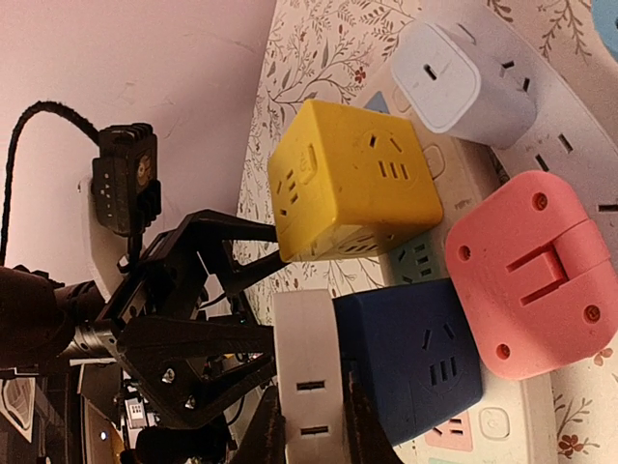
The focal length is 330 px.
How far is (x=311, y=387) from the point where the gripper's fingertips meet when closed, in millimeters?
17

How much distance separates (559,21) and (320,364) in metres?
0.174

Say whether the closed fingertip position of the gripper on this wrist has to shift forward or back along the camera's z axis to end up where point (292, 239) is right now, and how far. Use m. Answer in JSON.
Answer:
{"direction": "forward", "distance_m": 0.059}

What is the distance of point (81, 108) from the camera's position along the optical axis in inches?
16.39

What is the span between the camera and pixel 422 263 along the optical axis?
0.153 m

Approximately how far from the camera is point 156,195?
0.167 metres

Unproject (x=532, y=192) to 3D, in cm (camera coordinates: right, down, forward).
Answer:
(7.2, -1.2, 9.0)

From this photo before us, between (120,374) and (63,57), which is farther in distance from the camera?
(120,374)

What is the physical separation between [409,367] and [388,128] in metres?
0.104

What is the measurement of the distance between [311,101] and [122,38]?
45.2 centimetres

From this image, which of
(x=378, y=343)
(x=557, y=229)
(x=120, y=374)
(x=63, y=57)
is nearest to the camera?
(x=557, y=229)

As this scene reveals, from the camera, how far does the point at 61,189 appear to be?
46.8 centimetres

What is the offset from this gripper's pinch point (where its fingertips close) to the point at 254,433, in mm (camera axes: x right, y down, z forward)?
(-15, -5, -27)

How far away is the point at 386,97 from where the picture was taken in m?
0.174

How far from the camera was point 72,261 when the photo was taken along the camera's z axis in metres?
0.550

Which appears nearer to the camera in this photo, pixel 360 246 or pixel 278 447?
pixel 278 447

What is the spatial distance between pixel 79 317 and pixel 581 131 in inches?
10.69

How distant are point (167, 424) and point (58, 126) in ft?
1.674

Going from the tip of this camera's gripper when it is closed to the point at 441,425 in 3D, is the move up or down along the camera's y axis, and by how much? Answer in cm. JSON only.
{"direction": "down", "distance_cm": 4.7}

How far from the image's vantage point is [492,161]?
131mm

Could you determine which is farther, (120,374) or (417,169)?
(120,374)

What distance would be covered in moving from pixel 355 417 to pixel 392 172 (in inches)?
3.93

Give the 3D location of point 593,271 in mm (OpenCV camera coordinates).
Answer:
(83, 12, 72)

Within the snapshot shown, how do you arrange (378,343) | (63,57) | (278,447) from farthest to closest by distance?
(63,57) → (378,343) → (278,447)

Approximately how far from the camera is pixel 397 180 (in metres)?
0.136

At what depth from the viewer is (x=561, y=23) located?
100 millimetres

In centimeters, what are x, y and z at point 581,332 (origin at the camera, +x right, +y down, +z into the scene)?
(8.2, 3.1, 7.3)
